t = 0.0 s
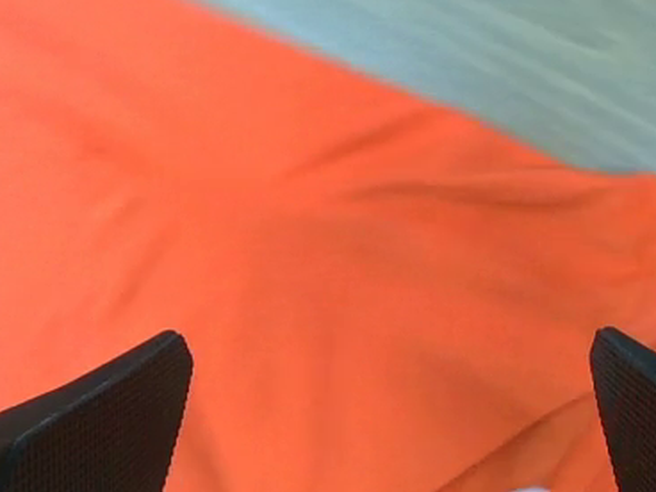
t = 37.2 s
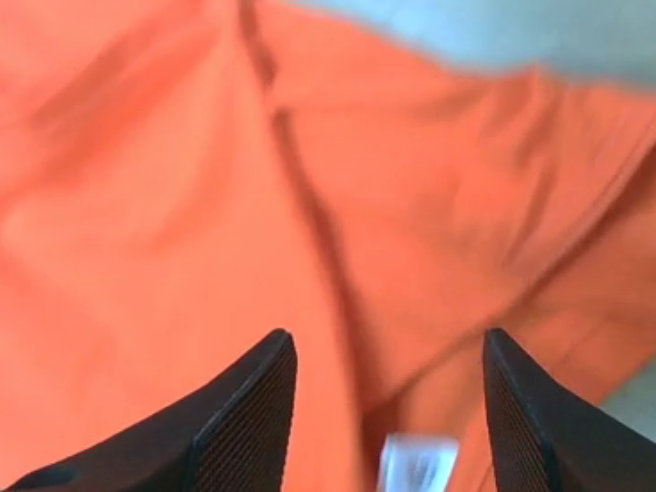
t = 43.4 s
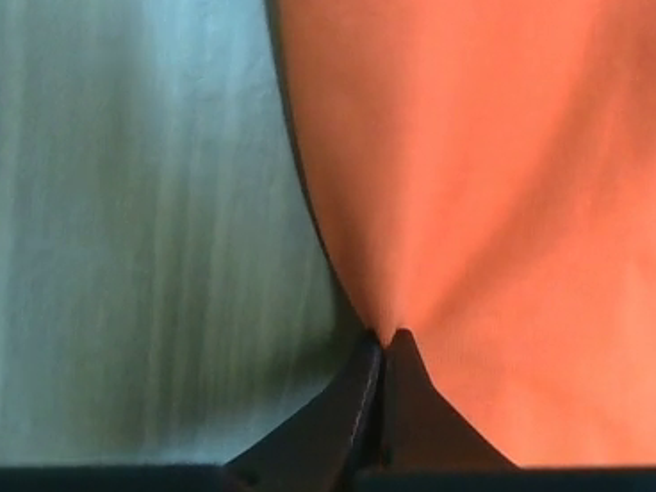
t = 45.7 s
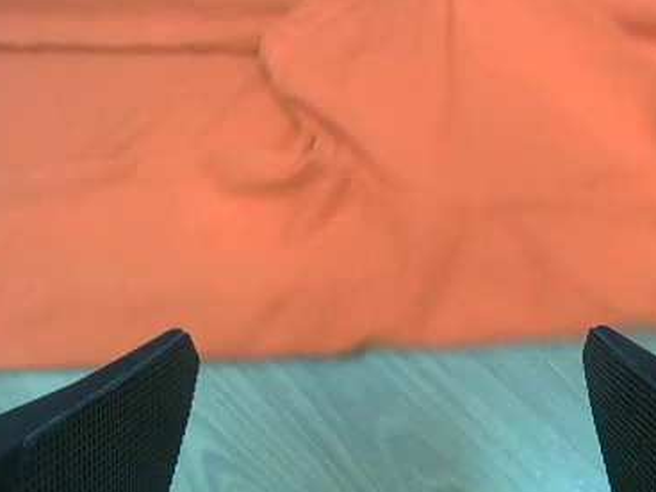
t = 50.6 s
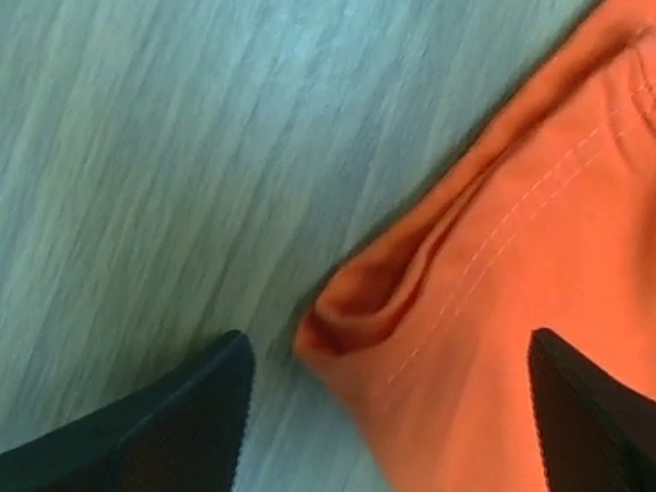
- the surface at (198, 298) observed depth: 5.9 inches
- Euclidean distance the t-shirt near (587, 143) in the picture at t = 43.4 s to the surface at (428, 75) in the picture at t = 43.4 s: 1.7 inches
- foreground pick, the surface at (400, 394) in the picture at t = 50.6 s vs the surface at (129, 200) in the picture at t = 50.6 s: The surface at (129, 200) in the picture at t = 50.6 s
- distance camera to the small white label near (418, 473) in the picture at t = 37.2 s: 9.1 inches
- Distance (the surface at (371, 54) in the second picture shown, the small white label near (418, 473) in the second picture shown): 5.4 inches
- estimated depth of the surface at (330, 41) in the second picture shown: 8.9 inches
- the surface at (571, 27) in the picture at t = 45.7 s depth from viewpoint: 14.2 inches
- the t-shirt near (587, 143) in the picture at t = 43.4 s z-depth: 6.0 inches
